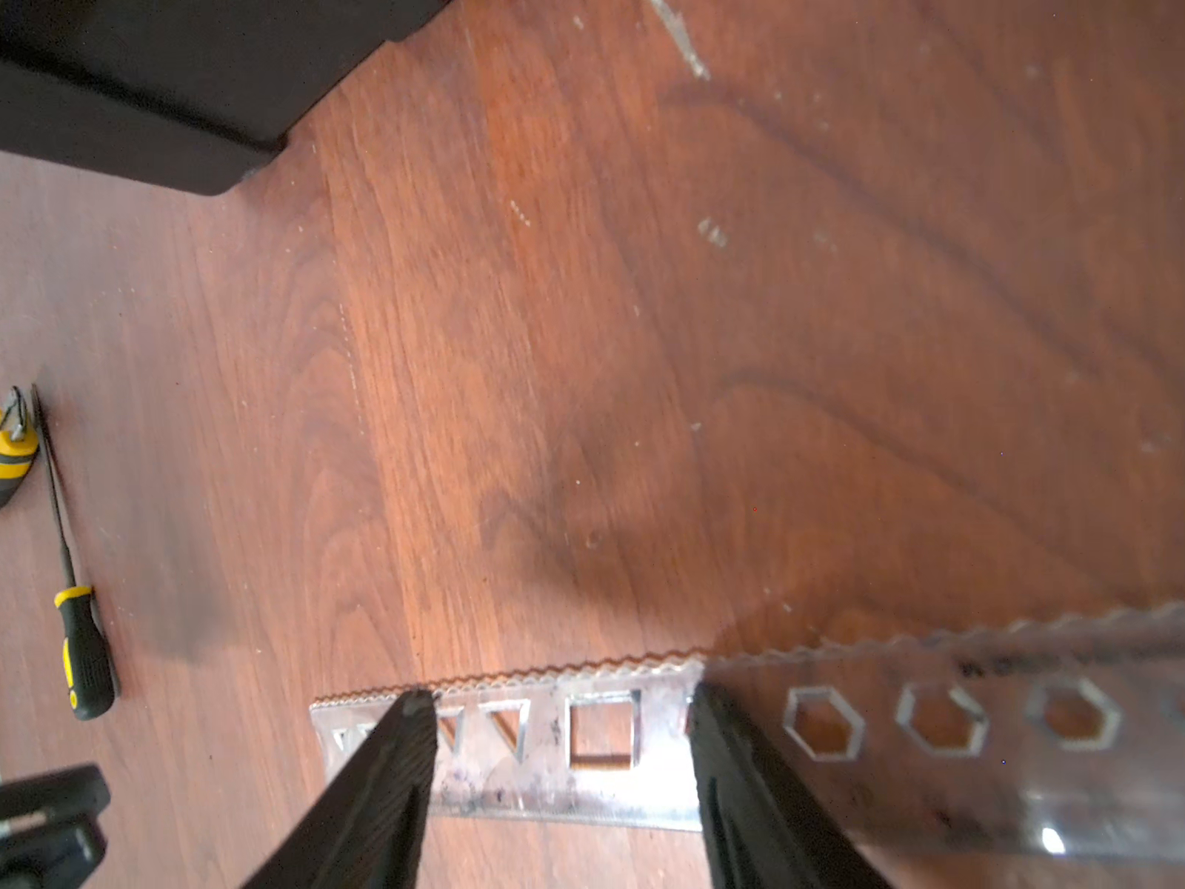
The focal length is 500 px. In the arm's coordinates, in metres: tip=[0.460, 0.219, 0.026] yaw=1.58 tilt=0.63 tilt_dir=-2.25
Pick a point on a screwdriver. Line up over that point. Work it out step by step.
Screwdriver: pixel (84, 643)
Going straight down, the gripper lands at: (604, 689)
Error right in the image ≈ -0.279 m
Error up in the image ≈ -0.056 m, ignoring height (the point only appears above the landing spot because of the viewpoint)
Image right, in the arm's axes = (cos(yaw), sin(yaw)) = (cos(1.58), sin(1.58)) = (-0.009, 1.000)
Image up, in the arm's axes = (-sin(yaw), cos(yaw)) = (-1.000, -0.009)
Move = error right × image right + error up × image up = -0.279 × (-0.009, 1.000) + (-0.056) × (-1.000, -0.009) = (0.059, -0.278) m
Target = tip + move = (0.460, 0.219) + (0.059, -0.278) = (0.519, -0.059) m
Length of the move = √(0.059² + (-0.278)²) = 0.284 m
Lined up before moving (within 0.02 m)? 0.284 ≥ 0.02, so no
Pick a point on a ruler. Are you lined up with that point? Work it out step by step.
Ruler: pixel (1097, 738)
Going straight down, the gripper lands at: (604, 689)
Error right in the image ≈ 0.075 m
Error up in the image ≈ 0.015 m, ignoring height (the point only appears below the landing spot because of the viewpoint)
Image right, in the arm's axes = (cos(yaw), sin(yaw)) = (cos(1.58), sin(1.58)) = (-0.009, 1.000)
Image up, in the arm's axes = (-sin(yaw), cos(yaw)) = (-1.000, -0.009)
Move = error right × image right + error up × image up = 0.075 × (-0.009, 1.000) + 0.015 × (-1.000, -0.009) = (-0.016, 0.075) m
Target = tip + move = (0.460, 0.219) + (-0.016, 0.075) = (0.444, 0.294) m
Length of the move = √((-0.016)² + 0.075²) = 0.077 m
Lined up (within 0.02 m)? 0.077 ≥ 0.02, so no
